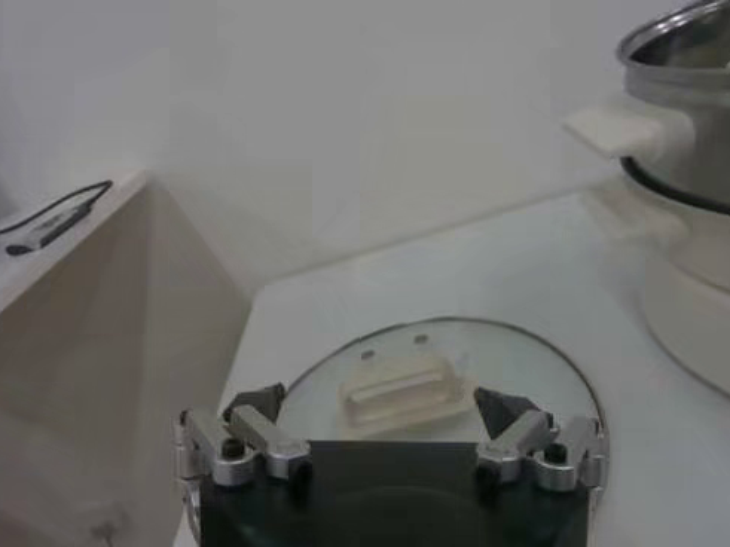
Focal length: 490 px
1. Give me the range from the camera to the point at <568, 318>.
It's 451 mm away.
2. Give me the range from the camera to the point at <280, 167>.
It's 638 mm away.
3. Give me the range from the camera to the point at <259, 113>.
It's 605 mm away.
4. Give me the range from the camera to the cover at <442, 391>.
It's 371 mm away.
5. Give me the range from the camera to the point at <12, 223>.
It's 586 mm away.
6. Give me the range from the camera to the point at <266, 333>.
It's 597 mm away.
